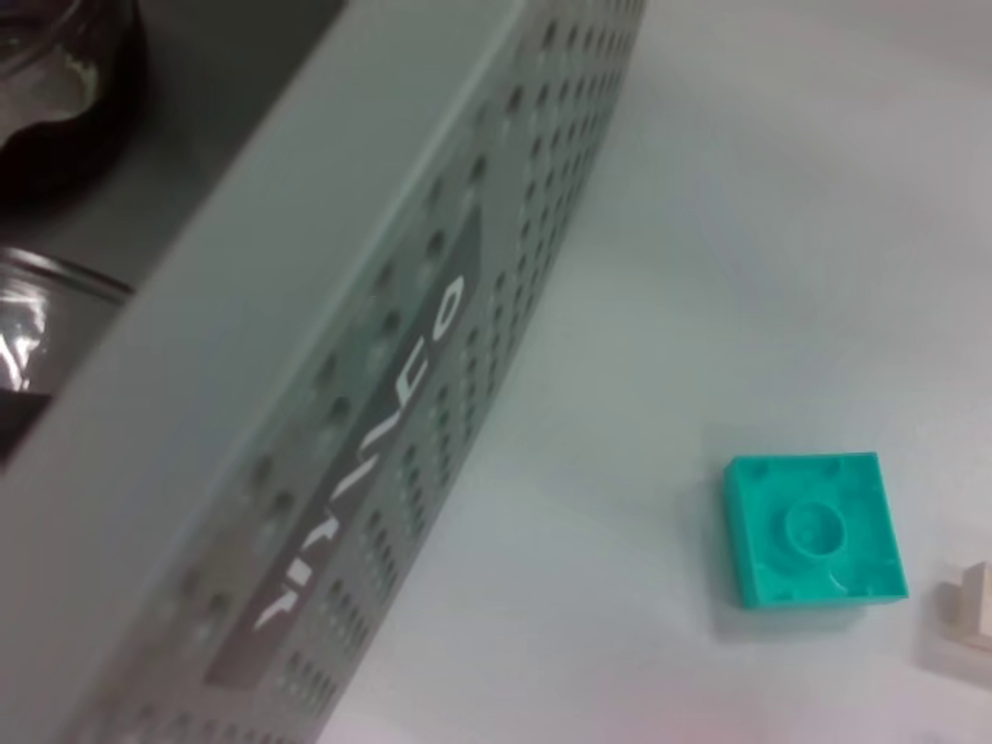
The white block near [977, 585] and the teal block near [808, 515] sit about 3.6 centimetres from each other.
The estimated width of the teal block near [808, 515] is 3.3 centimetres.
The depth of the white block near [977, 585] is 19.9 centimetres.
